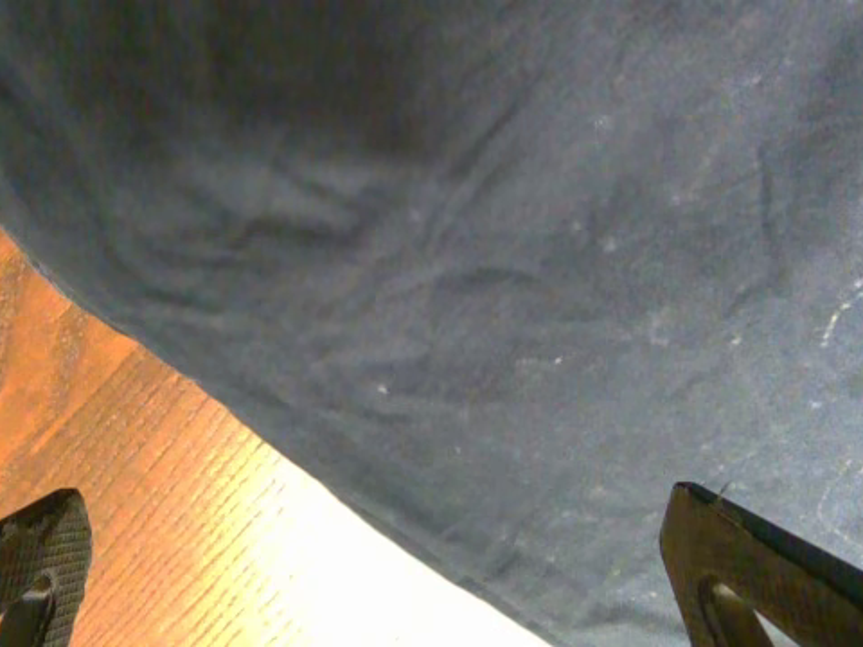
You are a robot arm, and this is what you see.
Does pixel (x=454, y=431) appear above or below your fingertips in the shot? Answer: Pixel (x=454, y=431) appears above the fingertips in the shot.
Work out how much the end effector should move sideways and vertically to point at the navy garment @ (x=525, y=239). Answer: 4.7 cm right and 1.9 cm up, roughly.
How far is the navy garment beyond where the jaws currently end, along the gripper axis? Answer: Approximately 10.3 cm.
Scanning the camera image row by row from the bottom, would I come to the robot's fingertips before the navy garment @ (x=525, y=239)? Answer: Yes.
